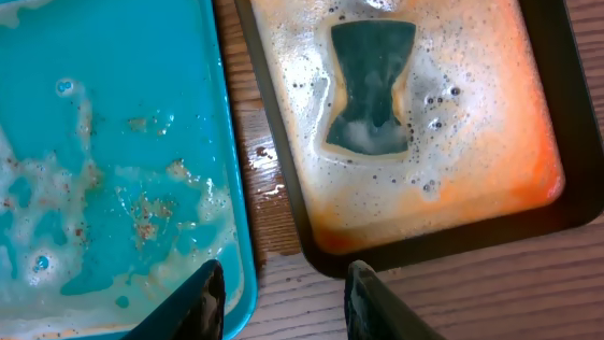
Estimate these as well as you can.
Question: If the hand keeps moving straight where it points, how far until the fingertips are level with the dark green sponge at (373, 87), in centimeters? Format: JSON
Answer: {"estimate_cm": 15.6}

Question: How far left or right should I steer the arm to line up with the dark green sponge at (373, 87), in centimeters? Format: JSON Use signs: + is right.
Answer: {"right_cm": 5.9}

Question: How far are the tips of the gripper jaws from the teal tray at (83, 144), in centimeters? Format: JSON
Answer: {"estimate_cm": 24.6}

